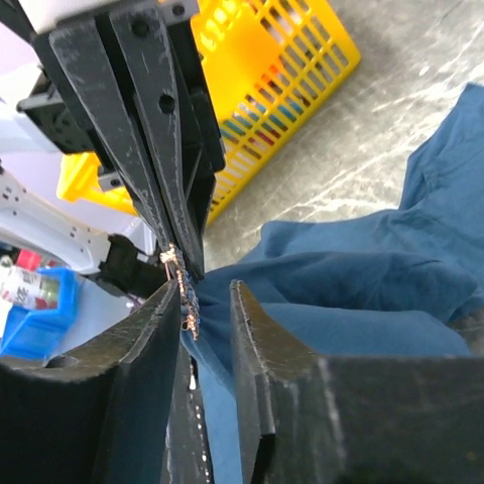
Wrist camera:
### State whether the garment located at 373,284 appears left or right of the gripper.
right

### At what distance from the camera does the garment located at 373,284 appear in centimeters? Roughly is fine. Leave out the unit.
28

